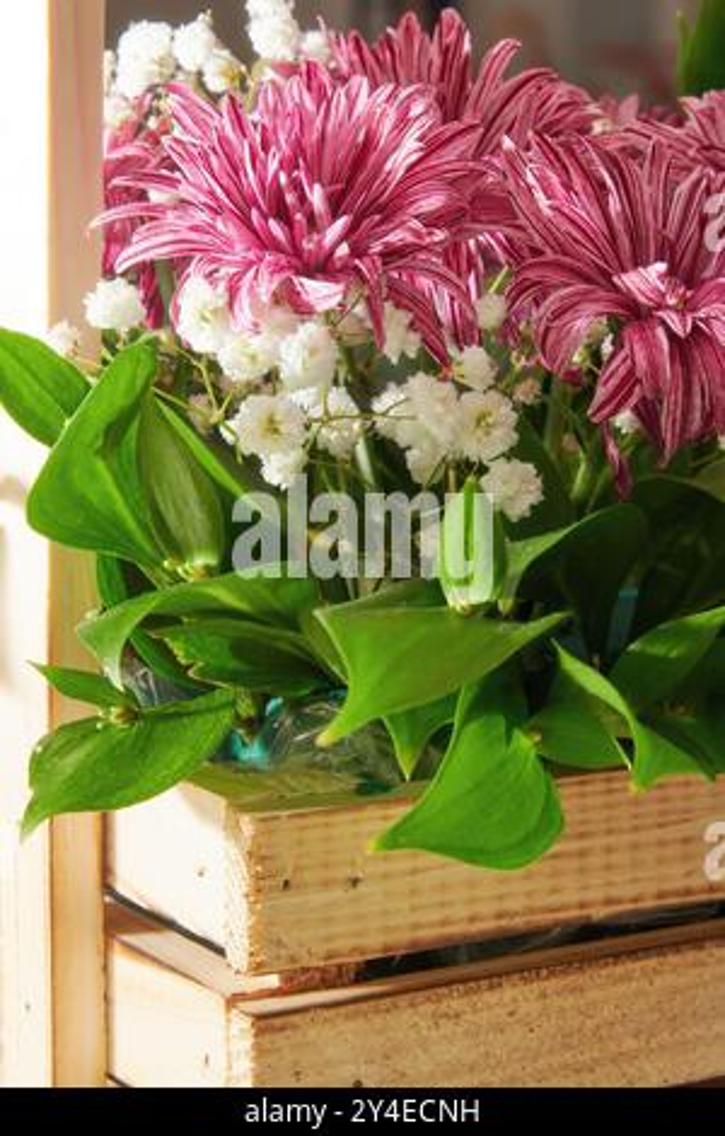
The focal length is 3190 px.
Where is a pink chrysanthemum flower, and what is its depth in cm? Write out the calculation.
Location: (310, 199)
Edge pixels: (107, 218), (470, 199)
Span in the image = sqrt((470 - 107)**2 + (218 - 199)**2) = 363 px
Real span ~ 9.5 cm
Depth = focal length * real span / span in the image = 3190 * 9.5 / 363 = 83.5 cm
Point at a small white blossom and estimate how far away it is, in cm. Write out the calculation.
Location: (204, 315)
Edge pixels: (196, 276), (211, 354)
Span in the image = sqrt((211 - 196)**2 + (354 - 276)**2) = 79 px
Real span ~ 2.1 cm
Depth = focal length * real span / span in the image = 3190 * 2.1 / 79 = 84.8 cm
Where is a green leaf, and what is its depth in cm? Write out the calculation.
Location: (416, 656)
Edge pixels: (346, 673), (566, 617)
Span in the image = sqrt((566 - 346)**2 + (673 - 617)**2) = 227 px
Real span ~ 5.6 cm
Depth = focal length * real span / span in the image = 3190 * 5.6 / 227 = 78.7 cm
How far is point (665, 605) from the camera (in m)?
0.910
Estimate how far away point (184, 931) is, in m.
0.906
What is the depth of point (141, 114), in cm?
97.4
